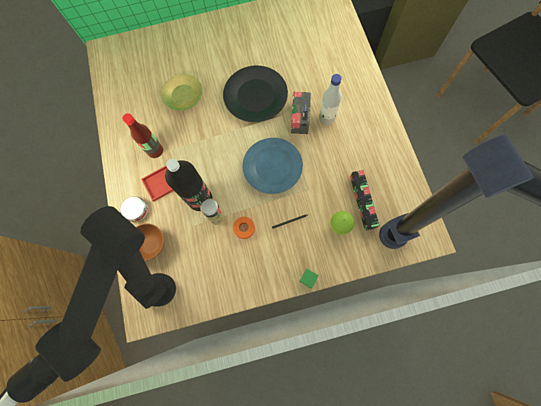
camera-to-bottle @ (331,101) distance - 112 cm
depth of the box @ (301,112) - 119 cm
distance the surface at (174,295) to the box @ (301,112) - 73 cm
